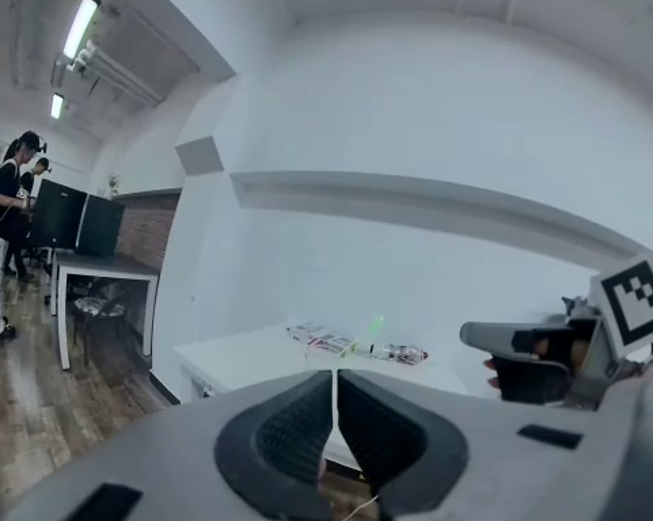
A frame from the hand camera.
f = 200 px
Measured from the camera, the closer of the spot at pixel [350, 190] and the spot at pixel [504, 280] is the spot at pixel [504, 280].
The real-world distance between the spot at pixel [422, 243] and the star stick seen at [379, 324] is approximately forty centimetres.
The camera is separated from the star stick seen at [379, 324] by eighty-six centimetres.
